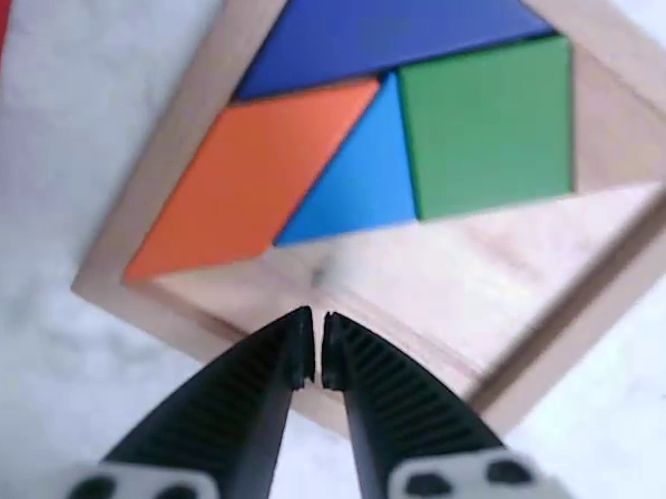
sensor-to-dark blue triangle at pixel (384, 28) distance: 0.11 m
distance from the dark blue triangle at pixel (384, 28) to the square wooden tray at pixel (170, 149): 0.06 m
less depth (the spot at (61, 448) vs the square wooden tray at pixel (170, 149)): the square wooden tray at pixel (170, 149)
the spot at (125, 203) z-depth: 0.13 m
the spot at (145, 254) depth (from camera): 0.13 m
depth at the spot at (440, 291): 0.13 m
the spot at (218, 77) distance to camera: 0.11 m
viewer distance to the spot at (471, 351): 0.14 m
